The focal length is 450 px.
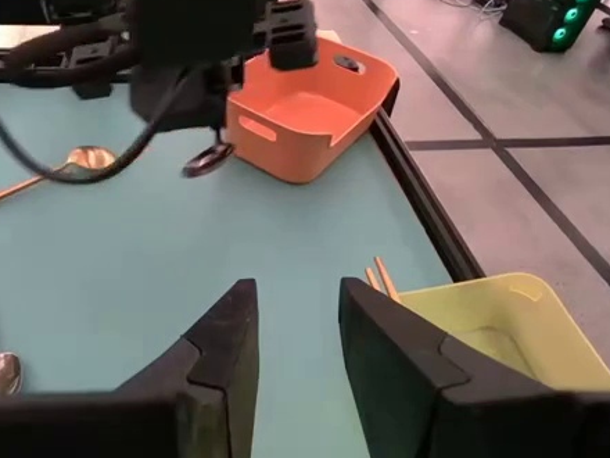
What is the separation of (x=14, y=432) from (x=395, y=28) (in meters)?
3.075

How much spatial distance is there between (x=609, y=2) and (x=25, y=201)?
3400mm

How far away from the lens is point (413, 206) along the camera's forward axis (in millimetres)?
498

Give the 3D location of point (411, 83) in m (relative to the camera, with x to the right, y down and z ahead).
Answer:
(0.523, -0.726, 2.339)

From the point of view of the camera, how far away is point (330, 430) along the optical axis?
325 mm

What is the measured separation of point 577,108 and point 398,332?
2.765 m

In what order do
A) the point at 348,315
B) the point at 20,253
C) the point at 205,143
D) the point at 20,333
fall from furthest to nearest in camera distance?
the point at 205,143 → the point at 20,253 → the point at 20,333 → the point at 348,315

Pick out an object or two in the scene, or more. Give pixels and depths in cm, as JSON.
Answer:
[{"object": "black frame rail", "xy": [413, 172], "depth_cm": 52.0}]

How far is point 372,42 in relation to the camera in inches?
102.75

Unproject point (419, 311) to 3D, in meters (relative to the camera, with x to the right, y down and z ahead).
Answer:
(0.084, 0.061, 0.349)

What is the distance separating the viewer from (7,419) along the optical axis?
33 mm

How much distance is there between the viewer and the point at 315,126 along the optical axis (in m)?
0.573

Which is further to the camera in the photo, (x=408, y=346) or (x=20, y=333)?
(x=20, y=333)

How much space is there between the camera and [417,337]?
0.254ft

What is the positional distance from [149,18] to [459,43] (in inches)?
115.84

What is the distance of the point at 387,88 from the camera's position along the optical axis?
551 mm

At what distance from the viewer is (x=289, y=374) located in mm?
349

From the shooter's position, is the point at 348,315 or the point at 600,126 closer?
the point at 348,315
